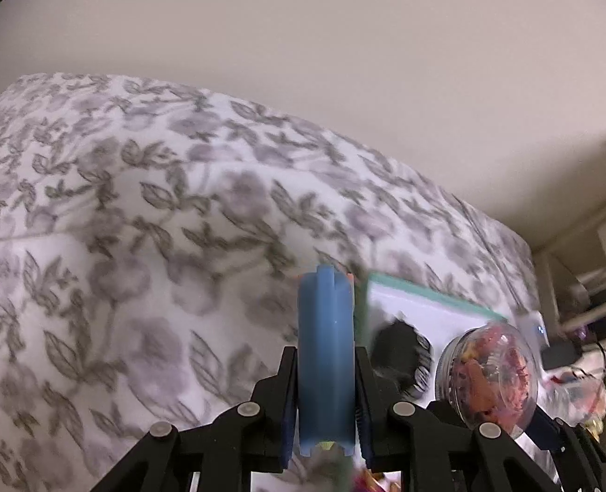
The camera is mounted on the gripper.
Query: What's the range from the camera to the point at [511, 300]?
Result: 383 mm
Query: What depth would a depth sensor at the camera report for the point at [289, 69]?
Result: 373 mm
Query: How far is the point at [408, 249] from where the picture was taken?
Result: 353 mm
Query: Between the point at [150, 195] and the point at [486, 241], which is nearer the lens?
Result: The point at [150, 195]
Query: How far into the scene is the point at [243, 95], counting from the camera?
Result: 416 mm
